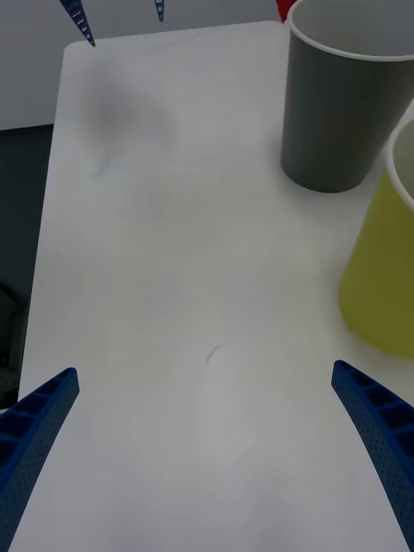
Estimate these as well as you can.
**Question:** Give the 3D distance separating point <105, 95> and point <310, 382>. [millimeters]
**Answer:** Approximately 708 millimeters.

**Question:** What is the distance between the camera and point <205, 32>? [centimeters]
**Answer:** 89.9 centimeters, roughly.

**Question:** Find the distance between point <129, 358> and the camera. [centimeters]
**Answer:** Approximately 41.9 centimeters.

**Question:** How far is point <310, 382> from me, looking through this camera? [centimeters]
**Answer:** Looks like 40.8 centimeters.

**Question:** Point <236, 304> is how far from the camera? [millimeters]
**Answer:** Depth: 464 millimeters.

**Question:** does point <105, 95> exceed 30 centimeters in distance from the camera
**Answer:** Yes

